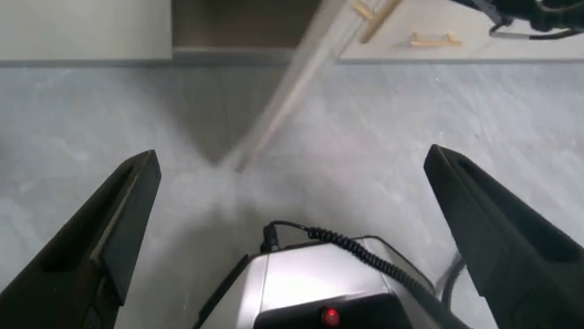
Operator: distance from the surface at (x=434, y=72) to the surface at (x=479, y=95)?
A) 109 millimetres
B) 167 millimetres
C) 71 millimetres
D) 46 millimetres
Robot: B
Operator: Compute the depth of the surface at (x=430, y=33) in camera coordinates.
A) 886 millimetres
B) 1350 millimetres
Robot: A
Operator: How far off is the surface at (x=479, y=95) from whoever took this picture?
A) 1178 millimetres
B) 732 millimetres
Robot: A
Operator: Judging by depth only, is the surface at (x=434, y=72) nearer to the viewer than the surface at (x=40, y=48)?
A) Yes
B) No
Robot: B
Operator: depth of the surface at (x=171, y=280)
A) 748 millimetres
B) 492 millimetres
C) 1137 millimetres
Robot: A
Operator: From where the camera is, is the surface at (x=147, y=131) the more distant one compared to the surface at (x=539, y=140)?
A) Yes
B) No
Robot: B
